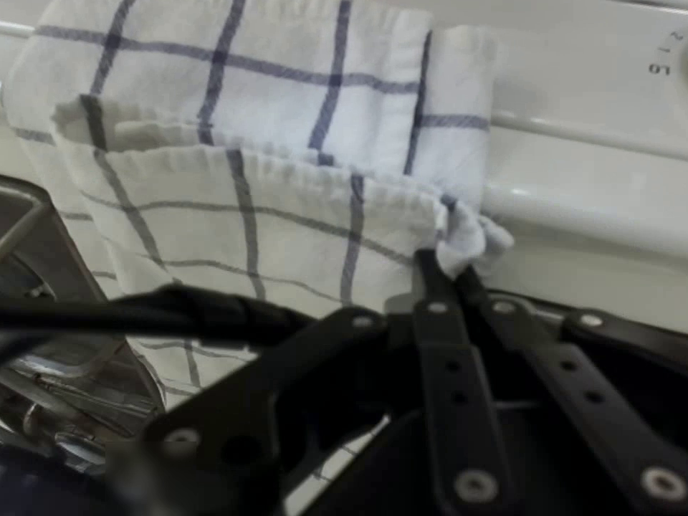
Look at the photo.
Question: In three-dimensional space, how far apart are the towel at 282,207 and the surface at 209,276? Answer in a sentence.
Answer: The 3D distance between the towel at 282,207 and the surface at 209,276 comes to 2.1 in.

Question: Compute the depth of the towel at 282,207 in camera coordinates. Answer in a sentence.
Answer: The towel at 282,207 lies at roughly 6.5 in from the camera.

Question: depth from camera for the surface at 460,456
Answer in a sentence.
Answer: The surface at 460,456 lies at roughly 2.9 in from the camera.

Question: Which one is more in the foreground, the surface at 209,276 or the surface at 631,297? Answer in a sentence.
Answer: Weighing the surface at 209,276 against the surface at 631,297 for camera distance, the nearer is the surface at 631,297.

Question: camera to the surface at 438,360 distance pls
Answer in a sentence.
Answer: Looking through the camera, the surface at 438,360 is about 3.9 in away.

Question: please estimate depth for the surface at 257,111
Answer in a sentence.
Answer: From the viewpoint of this photo, the surface at 257,111 is 6.4 in away.

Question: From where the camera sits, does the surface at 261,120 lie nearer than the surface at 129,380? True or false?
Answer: true

